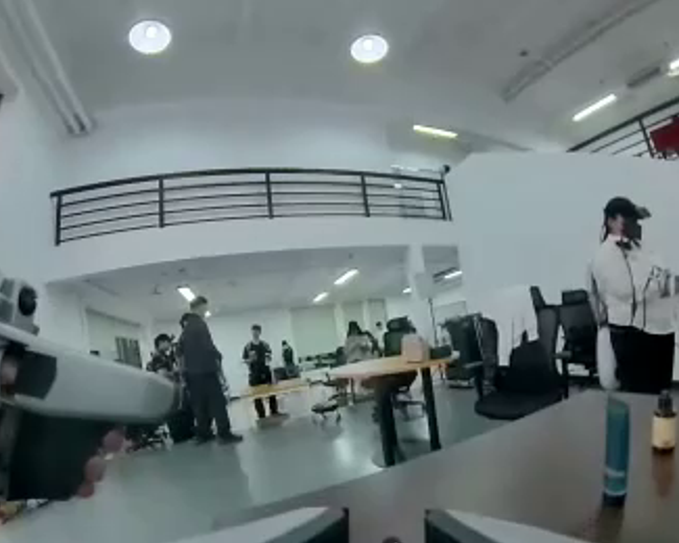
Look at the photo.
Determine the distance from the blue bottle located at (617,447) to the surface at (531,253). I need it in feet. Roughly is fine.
14 ft.

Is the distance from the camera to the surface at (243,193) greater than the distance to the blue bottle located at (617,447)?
Yep.

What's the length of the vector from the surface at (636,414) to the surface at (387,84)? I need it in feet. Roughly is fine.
22 ft.

